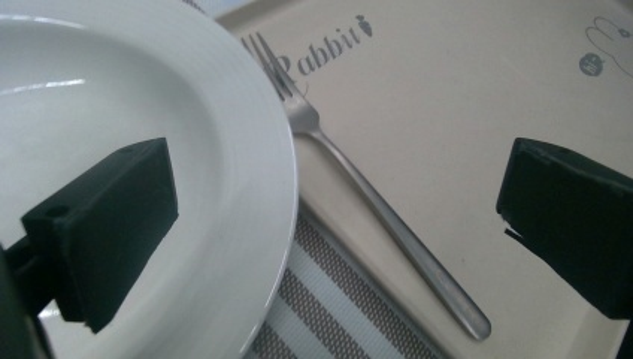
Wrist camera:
When you look at this photo, can you tell me which of the two, the spot at <253, 53> or the spot at <362, 337>, is positioned farther away from the camera that took it?
[A] the spot at <362, 337>
[B] the spot at <253, 53>
[B] the spot at <253, 53>
When you look at this photo, can you tell me which of the two, the spot at <585, 277> or the spot at <221, 96>, is positioned farther away from the camera that took it?
[A] the spot at <585, 277>
[B] the spot at <221, 96>
[B] the spot at <221, 96>
When you look at this photo, can you tell me which of the two, the spot at <82, 344> or the spot at <132, 62>, is positioned farther away from the camera that took it?
[A] the spot at <132, 62>
[B] the spot at <82, 344>
[A] the spot at <132, 62>
So how far away from us is the spot at <262, 280> in this picture?
[A] 6.8 cm
[B] 11.6 cm
[B] 11.6 cm
How far apart are the spot at <221, 96> and the spot at <253, 53> in real space, point to point?
[A] 4.3 cm
[B] 6.3 cm
[B] 6.3 cm
